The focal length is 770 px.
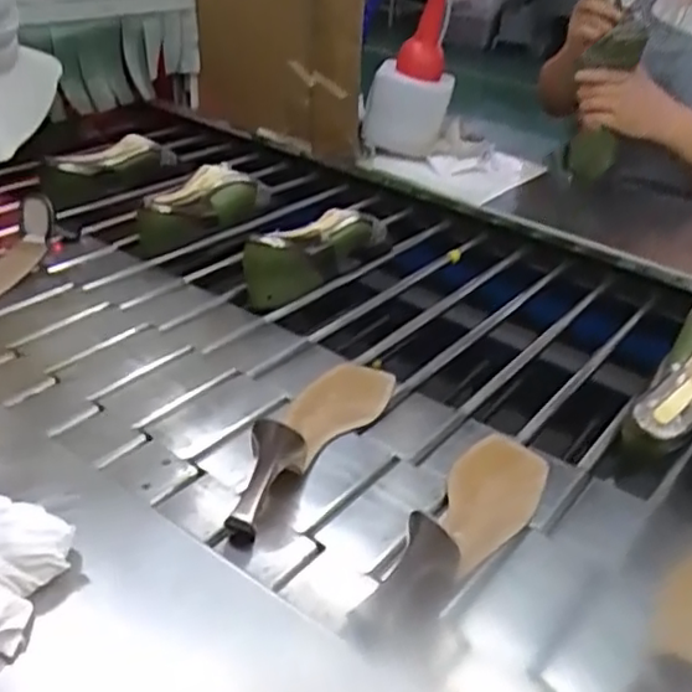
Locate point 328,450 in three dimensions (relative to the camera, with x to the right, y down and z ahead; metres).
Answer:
(-0.016, 0.094, 0.684)

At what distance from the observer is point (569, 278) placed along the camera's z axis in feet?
3.46

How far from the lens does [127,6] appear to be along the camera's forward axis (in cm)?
134.1

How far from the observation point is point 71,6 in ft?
3.95

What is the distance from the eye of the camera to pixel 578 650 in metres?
0.52

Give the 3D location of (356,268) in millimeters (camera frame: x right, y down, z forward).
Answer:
(14, -103, 1021)

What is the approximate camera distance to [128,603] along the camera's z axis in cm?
50.3

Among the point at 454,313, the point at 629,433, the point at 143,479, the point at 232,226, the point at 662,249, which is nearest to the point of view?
the point at 143,479

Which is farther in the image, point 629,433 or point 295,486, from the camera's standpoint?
point 629,433

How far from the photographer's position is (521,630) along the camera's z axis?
0.53m

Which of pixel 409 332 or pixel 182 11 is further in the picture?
pixel 182 11

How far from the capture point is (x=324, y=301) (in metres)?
1.01

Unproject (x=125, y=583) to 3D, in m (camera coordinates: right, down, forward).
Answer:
(-0.147, 0.158, 0.511)

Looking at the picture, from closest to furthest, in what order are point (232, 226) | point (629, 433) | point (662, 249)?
point (629, 433) → point (232, 226) → point (662, 249)

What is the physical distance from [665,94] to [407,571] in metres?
0.95

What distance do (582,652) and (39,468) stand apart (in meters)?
0.41

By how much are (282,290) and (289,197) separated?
0.33m

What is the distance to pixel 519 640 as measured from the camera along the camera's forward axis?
1.707 ft

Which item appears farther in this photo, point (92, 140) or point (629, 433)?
point (92, 140)

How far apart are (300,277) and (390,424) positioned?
29.3 centimetres

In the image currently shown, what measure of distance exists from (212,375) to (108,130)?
2.668ft

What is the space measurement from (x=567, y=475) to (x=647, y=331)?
441 millimetres

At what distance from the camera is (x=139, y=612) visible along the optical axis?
49.9 cm
